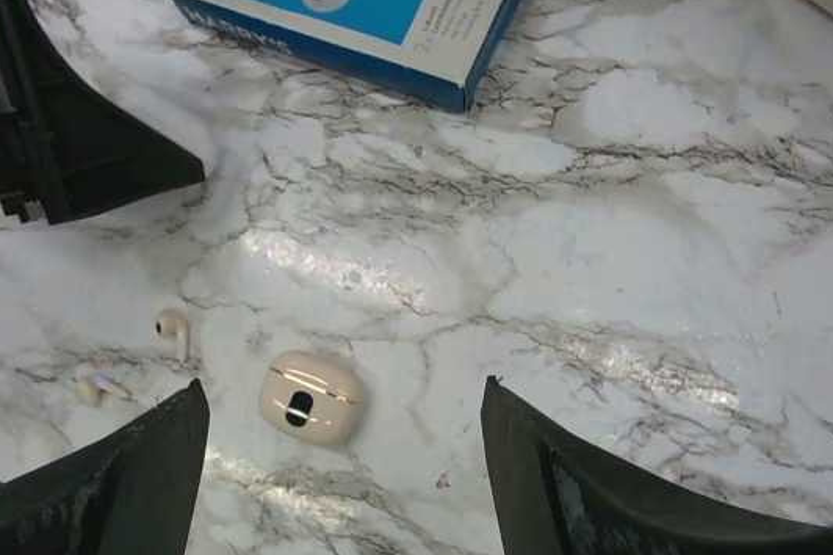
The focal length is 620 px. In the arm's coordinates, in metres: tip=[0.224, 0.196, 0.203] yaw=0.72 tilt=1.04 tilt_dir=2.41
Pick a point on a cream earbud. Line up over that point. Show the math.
Cream earbud: at (169, 323)
Spot straight below the gripper: (426, 414)
Gap right in the picture ≈ -0.144 m
Gap up in the picture ≈ 0.053 m
Picture right, in the arm's axes = (cos(yaw), sin(yaw)) = (cos(0.72), sin(0.72)) = (0.752, 0.659)
Picture up, in the arm's axes = (-sin(yaw), cos(yaw)) = (-0.659, 0.752)
Move = gap right * picture right + gap up * picture up = -0.144 * (0.752, 0.659) + 0.053 * (-0.659, 0.752) = (-0.143, -0.055) m
New position = tip + move = (0.224, 0.196) + (-0.143, -0.055) = (0.081, 0.141) m
Distance to move = sqrt((-0.143)^2 + (-0.055)^2) = 0.153 m
Lined up before moving (within 0.02 m)? 0.153 >= 0.02, so no
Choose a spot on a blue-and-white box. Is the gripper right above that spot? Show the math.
Blue-and-white box: at (411, 18)
Spot straight below the gripper: (426, 414)
Gap right in the picture ≈ 0.001 m
Gap up in the picture ≈ 0.209 m
Picture right, in the arm's axes = (cos(yaw), sin(yaw)) = (cos(0.72), sin(0.72)) = (0.752, 0.659)
Picture up, in the arm's axes = (-sin(yaw), cos(yaw)) = (-0.659, 0.752)
Move = gap right * picture right + gap up * picture up = 0.001 * (0.752, 0.659) + 0.209 * (-0.659, 0.752) = (-0.137, 0.158) m
New position = tip + move = (0.224, 0.196) + (-0.137, 0.158) = (0.087, 0.354) m
Distance to move = sqrt((-0.137)^2 + 0.158^2) = 0.209 m
Lined up (within 0.02 m)? 0.209 >= 0.02, so no
